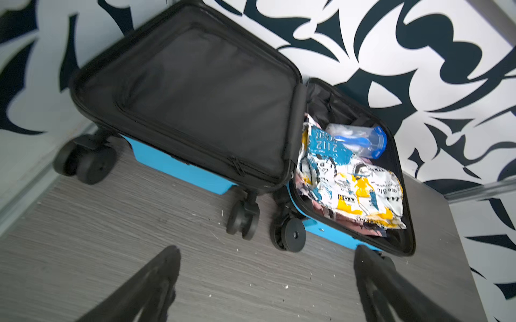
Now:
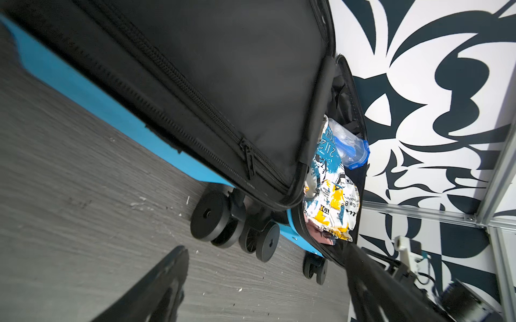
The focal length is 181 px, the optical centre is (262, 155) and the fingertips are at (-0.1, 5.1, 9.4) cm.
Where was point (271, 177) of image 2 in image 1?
[260, 174]
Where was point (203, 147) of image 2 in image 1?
[202, 162]
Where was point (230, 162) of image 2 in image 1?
[224, 168]
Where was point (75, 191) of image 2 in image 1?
[161, 214]
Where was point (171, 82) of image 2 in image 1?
[180, 138]
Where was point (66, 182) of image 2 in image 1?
[156, 210]
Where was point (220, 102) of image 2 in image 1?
[211, 140]
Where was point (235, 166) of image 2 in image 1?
[227, 170]
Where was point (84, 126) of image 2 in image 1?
[160, 181]
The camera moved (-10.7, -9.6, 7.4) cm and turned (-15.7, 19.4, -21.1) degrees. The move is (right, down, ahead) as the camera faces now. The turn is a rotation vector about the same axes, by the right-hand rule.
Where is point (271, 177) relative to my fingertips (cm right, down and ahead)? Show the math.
Same point in image 1: (260, 174)
Lens distortion: small
Corrected for the turn = (260, 174) rotated by (15.7, -19.4, 21.1) degrees = (199, 110)
Parallax in x = 199 - 271 = -72 px
Pixels from centre = 199 - 262 = -63 px
Depth = (focal length × move right - pixels from centre × move ahead) / parallax = (181 × (-10.7) - (-63) × 7.4) / (-72) = (-1936.7 - (-466.2)) / (-72) = -1470.5 / (-72) = 20.4 cm
Right of the camera = (x - centre x) × depth / focal length = (271 - 262) × 20.4 / 181 = 1.0 cm
Down from the camera = (y - centre y) × depth / focal length = (177 - 155) × 20.4 / 181 = 2.5 cm
Offset = (right, down, depth) - fingertips = (1.0, 2.5, 20.4) - (-0.1, 5.1, 9.4) = (1.1, -2.6, 11.0) cm
If I closed now, would that point be between the fingertips? no
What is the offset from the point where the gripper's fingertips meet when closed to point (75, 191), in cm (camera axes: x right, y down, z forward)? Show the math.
Same point in image 1: (161, 214)
Lens distortion: small
Corrected for the turn = (161, 214) rotated by (15.7, -19.4, 21.1) degrees = (52, 108)
Parallax in y = 108 - 191 = -83 px
Pixels from centre = 108 - 155 = -47 px
Depth = (focal length × move down - pixels from centre × move ahead) / parallax = (181 × (-9.6) - (-47) × 7.4) / (-83) = (-1737.6 - (-347.8)) / (-83) = -1389.8 / (-83) = 16.7 cm
Right of the camera ≈ -17.4 cm
Down from the camera ≈ 3.2 cm
Offset = (right, down, depth) - fingertips = (-17.4, 3.2, 16.7) - (-0.1, 5.1, 9.4) = (-17.3, -1.9, 7.3) cm
If I closed now, would that point be between the fingertips? no
